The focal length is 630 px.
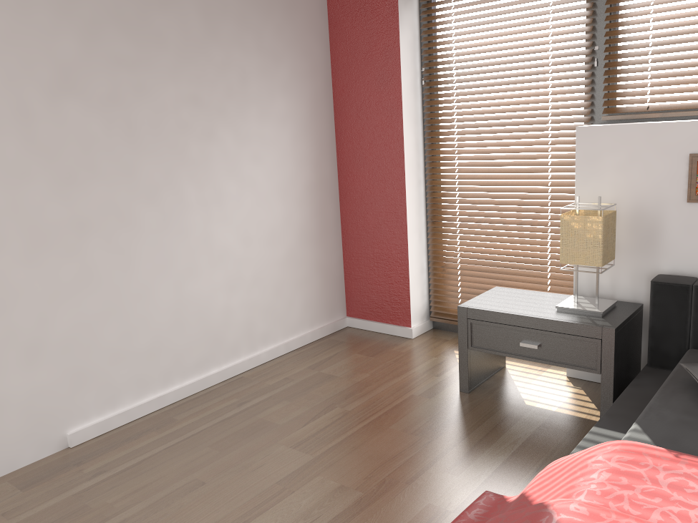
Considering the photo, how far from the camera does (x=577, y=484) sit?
5.43 ft

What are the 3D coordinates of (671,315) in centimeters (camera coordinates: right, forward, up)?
(132, 260, -22)

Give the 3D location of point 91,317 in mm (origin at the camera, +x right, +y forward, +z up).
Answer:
(-1112, 2727, -241)

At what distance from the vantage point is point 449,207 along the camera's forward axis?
3687 mm

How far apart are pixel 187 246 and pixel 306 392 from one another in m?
0.92

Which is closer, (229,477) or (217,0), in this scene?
(229,477)

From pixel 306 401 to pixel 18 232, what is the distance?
4.74ft

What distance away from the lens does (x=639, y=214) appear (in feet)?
9.13

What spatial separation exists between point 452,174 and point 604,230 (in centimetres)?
119

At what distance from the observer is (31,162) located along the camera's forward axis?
2.48 metres

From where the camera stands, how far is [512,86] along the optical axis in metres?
3.33

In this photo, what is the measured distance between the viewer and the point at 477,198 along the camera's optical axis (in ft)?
11.9

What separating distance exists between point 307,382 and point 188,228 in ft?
3.20

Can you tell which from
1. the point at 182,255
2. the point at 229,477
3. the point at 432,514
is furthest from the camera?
the point at 182,255

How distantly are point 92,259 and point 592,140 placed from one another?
2.25m

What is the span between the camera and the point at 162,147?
2.93 m

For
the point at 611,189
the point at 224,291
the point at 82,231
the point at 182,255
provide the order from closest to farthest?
the point at 82,231
the point at 611,189
the point at 182,255
the point at 224,291

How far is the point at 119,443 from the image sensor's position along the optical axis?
2.71 meters

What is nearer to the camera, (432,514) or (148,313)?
(432,514)

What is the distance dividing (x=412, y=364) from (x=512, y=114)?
142 cm

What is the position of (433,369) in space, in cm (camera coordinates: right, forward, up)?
(44, 331, -56)

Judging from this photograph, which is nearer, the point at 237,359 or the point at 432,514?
the point at 432,514

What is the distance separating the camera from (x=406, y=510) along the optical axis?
6.95 ft
